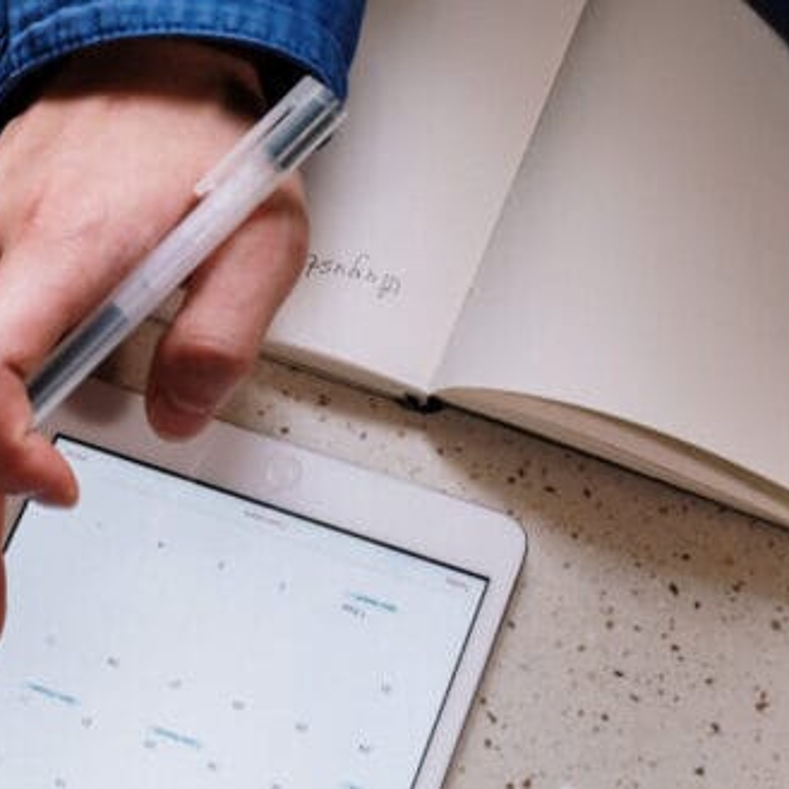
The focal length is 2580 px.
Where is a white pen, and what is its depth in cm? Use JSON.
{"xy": [154, 274], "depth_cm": 62.7}
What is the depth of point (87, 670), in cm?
67.1
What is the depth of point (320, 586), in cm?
67.3
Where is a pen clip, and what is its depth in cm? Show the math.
Location: (281, 133)
Opposite edges: (197, 193), (334, 97)
Span in pixels = √((334 − 197)² + (193 − 97)²) = 167 px
True span ≈ 4.1 cm
Depth = focal length × true span ÷ span in pixels = 2580 × 4.1 ÷ 167 = 63.3 cm
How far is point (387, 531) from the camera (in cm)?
67.8
